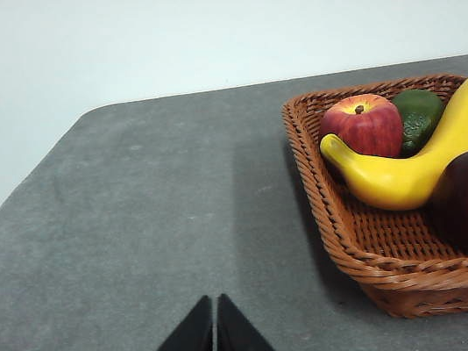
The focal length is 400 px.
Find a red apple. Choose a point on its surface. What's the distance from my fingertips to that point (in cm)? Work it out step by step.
Where the fingertips would meet: at (218, 306), depth ≈ 12.3 cm
Red apple: at (365, 120), depth ≈ 32.2 cm
Ahead = object depth - fingertip depth = 32.2 - 12.3 = 19.9 cm
Right of the fingertips ≈ 12.0 cm
Down from the fingertips ≈ -10.2 cm
Straight-line distance = √(ahead² + right² + down²) = √(19.9² + 12.0² + (-10.2)²) = 25.4 cm
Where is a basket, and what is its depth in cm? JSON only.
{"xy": [406, 268], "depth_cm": 19.8}
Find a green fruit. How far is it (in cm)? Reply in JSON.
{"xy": [420, 105], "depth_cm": 36.0}
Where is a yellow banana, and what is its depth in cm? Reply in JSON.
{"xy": [386, 183], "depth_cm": 28.8}
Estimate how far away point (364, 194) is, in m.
0.30
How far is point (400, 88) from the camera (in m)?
0.41
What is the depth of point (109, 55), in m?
0.67
